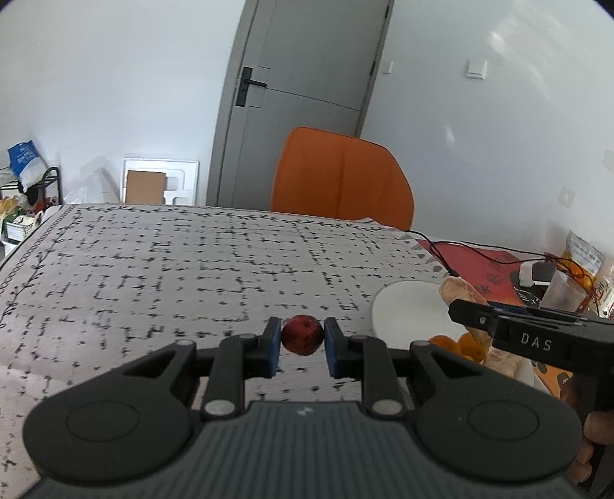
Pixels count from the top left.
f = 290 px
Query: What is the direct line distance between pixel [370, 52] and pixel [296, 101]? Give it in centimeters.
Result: 60.1 cm
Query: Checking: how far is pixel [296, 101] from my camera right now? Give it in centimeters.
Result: 149.5 cm
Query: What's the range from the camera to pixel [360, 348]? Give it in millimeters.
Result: 101 mm
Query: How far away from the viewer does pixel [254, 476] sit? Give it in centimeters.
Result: 3.9 cm
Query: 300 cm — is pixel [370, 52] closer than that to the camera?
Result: Yes
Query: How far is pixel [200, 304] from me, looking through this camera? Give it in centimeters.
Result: 26.5 cm
